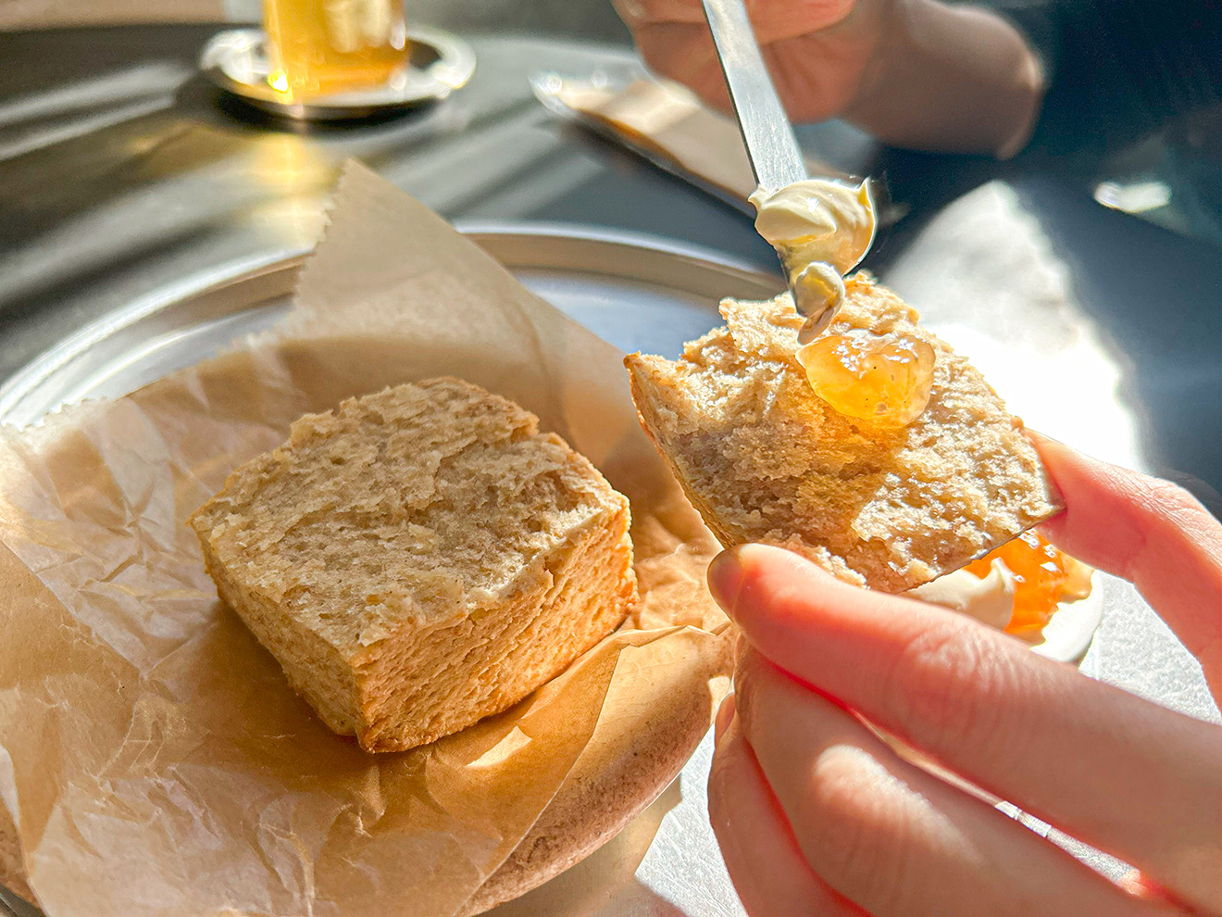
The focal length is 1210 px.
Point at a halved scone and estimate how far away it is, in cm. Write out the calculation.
Location: (833, 454)
Edge pixels: (632, 381), (1050, 516)
Size in the image = sqrt((1050 - 632)^2 + (516 - 381)^2) = 439 px
Real size ≈ 6.9 cm
Depth = focal length * real size / size in the image = 1210 * 6.9 / 439 = 19.0 cm
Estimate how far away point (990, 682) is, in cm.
14.9
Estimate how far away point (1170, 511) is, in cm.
18.6
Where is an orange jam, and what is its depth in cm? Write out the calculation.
Location: (870, 375)
Edge pixels: (798, 359), (930, 385)
Size in the image = sqrt((930 - 798)^2 + (385 - 359)^2) = 135 px
Real size ≈ 2.1 cm
Depth = focal length * real size / size in the image = 1210 * 2.1 / 135 = 18.8 cm
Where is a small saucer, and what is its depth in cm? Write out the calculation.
Location: (402, 91)
Edge pixels: (205, 73), (468, 76)
Size in the image = sqrt((468 - 205)^2 + (76 - 73)^2) = 263 px
Real size ≈ 9.6 cm
Depth = focal length * real size / size in the image = 1210 * 9.6 / 263 = 44.2 cm
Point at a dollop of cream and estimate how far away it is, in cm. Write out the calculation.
Location: (816, 241)
Edge pixels: (816, 179), (819, 332)
Size in the image = sqrt((819 - 816)^2 + (332 - 179)^2) = 153 px
Real size ≈ 2.4 cm
Depth = focal length * real size / size in the image = 1210 * 2.4 / 153 = 19.0 cm
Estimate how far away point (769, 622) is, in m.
0.159
